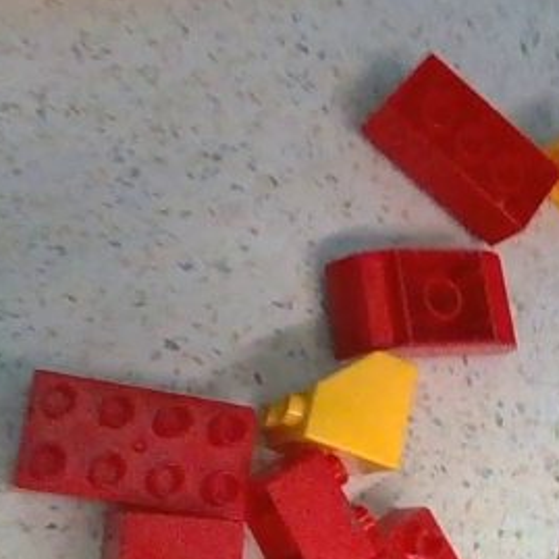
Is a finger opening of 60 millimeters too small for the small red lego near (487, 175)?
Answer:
No
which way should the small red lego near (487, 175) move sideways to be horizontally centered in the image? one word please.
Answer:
Left
